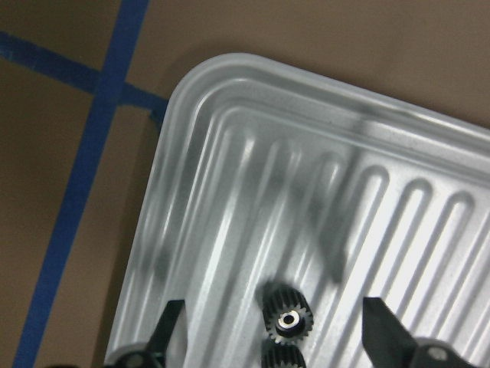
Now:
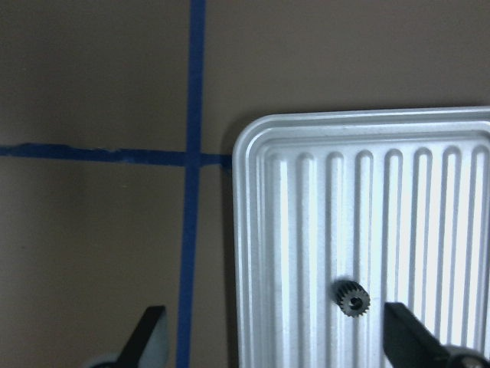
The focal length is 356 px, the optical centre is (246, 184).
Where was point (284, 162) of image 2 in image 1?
[252, 142]
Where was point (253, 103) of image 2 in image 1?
[232, 30]
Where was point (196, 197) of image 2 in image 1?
[98, 149]
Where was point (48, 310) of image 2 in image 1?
out of view
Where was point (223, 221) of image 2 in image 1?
[130, 199]
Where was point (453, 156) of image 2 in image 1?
out of view
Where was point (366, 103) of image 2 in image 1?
[408, 92]
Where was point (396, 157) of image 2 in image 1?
[420, 191]
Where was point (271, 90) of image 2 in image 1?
[269, 17]
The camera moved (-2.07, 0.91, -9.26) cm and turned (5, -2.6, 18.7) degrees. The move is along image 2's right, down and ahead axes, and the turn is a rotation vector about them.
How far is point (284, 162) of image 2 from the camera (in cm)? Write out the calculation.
In image 1: (252, 142)
Lens distortion: small
Corrected for the turn = (252, 142) rotated by (-5, 2.6, -18.7) degrees = (259, 170)
Shift in x = 259 − 284 = -25 px
Pixels from centre = 259 − 246 = 13 px
Depth = (focal length × move right − pixels from centre × move ahead) / shift = (356 × (-2.07) − 13 × (-9.26)) / (-25) = (-736.92 − (-120.38)) / (-25) = -616.54 / (-25) = 24.7 cm
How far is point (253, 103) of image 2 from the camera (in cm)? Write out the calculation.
In image 1: (232, 30)
Lens distortion: small
Corrected for the turn = (232, 30) rotated by (-5, 2.6, -18.7) degrees = (206, 75)
Shift in x = 206 − 253 = -47 px
Pixels from centre = 206 − 246 = -40 px
Depth = (focal length × move right − pixels from centre × move ahead) / shift = (356 × (-2.07) − (-40) × (-9.26)) / (-47) = (-736.92 − 370.4) / (-47) = -1107.32 / (-47) = 23.6 cm
